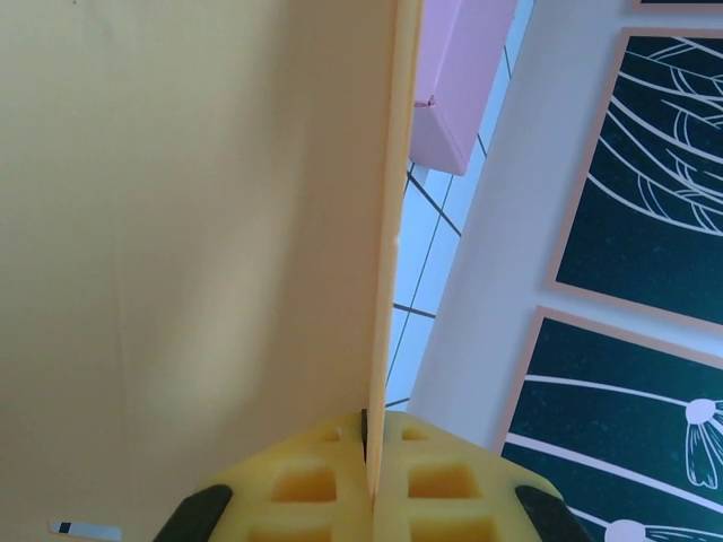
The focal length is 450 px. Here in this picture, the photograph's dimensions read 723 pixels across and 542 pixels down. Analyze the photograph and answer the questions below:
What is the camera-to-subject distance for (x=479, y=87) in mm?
301

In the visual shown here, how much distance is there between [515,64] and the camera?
537mm

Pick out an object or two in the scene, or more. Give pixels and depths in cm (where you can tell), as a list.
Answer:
- card panel (171,226)
- pink box (458,79): 26.1 cm

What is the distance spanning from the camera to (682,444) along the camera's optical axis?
0.45 meters

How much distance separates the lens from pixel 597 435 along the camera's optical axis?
1.557ft

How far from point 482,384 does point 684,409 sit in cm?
20.0

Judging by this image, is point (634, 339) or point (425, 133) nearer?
point (425, 133)

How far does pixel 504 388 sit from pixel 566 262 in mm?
163

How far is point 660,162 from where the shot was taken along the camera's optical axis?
492 mm

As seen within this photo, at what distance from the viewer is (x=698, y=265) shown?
0.46 m

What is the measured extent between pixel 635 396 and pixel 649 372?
0.098 feet

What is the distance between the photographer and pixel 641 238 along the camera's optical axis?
1.598ft

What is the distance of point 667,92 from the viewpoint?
499mm

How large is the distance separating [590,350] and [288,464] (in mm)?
498

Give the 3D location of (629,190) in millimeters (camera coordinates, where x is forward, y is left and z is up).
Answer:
(499, -303, 96)

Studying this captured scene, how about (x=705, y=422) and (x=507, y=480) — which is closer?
(x=507, y=480)

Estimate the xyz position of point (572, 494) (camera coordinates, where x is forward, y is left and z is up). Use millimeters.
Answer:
(475, -227, -235)

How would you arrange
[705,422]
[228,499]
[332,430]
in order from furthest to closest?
[705,422], [332,430], [228,499]
